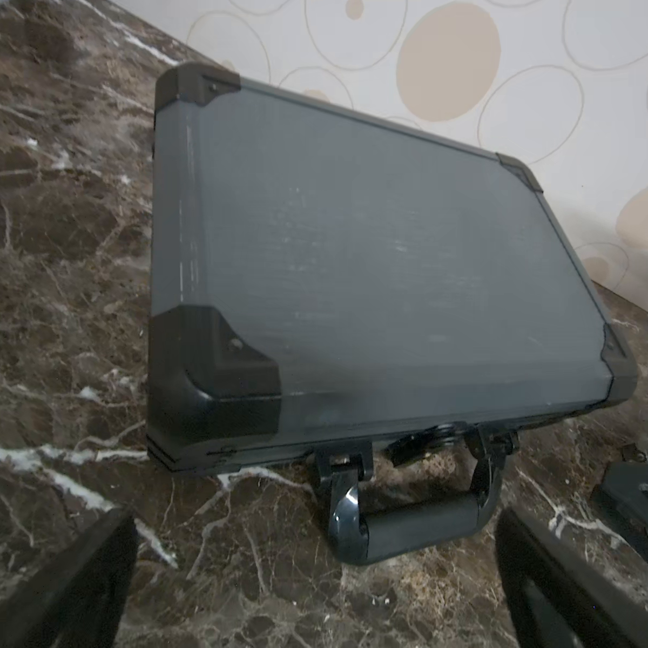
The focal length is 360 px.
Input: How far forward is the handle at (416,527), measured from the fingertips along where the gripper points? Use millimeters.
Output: Something like 84 millimeters.
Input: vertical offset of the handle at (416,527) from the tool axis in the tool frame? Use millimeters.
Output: You'd move 118 millimeters down.
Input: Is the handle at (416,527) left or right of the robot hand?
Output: Right, I think.
